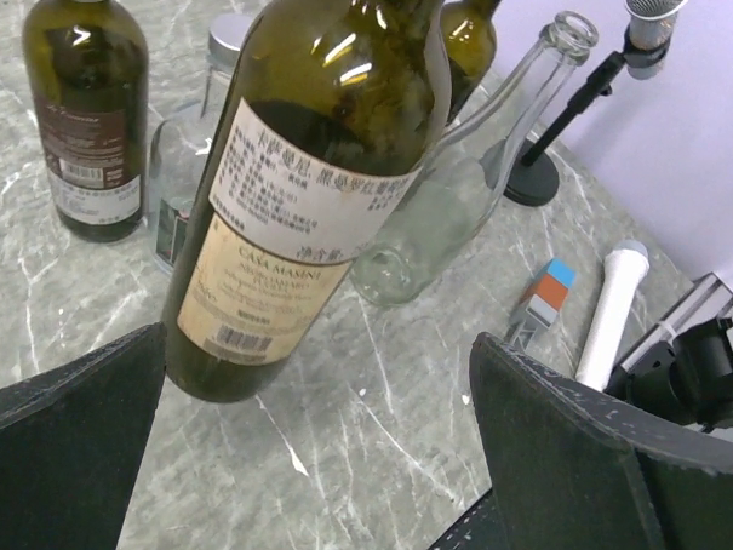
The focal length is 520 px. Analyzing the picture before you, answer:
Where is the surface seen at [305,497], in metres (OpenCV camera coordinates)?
(-0.048, 0.177, 0.413)

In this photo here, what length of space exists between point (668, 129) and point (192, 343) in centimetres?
72.0

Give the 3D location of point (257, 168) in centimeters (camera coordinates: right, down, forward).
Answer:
(-3.6, -3.5, 17.3)

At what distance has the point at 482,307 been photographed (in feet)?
1.895

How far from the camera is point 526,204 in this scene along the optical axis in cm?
69.1

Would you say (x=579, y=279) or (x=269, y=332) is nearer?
(x=269, y=332)

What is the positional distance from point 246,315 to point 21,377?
0.880ft

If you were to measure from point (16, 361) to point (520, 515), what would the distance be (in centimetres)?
40.4

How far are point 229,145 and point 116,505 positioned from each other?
0.115 metres

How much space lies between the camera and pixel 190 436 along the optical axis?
402 millimetres

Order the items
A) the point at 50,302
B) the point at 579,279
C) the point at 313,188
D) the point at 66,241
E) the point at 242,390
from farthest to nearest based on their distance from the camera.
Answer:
the point at 579,279 > the point at 66,241 > the point at 50,302 > the point at 242,390 > the point at 313,188

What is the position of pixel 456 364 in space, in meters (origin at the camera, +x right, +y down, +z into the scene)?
(0.089, 0.089, 0.529)

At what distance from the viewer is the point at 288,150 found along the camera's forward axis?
0.165m

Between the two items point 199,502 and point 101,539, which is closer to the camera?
point 101,539

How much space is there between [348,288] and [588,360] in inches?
10.67

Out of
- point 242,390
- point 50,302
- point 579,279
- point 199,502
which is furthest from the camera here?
point 579,279

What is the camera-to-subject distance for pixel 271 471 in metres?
0.413

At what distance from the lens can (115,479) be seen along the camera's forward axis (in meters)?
0.113

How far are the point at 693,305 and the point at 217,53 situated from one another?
685 millimetres

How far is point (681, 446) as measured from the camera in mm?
73

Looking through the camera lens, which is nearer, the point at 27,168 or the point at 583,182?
the point at 27,168

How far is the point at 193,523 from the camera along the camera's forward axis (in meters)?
0.374

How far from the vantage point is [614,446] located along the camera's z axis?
7.5 centimetres
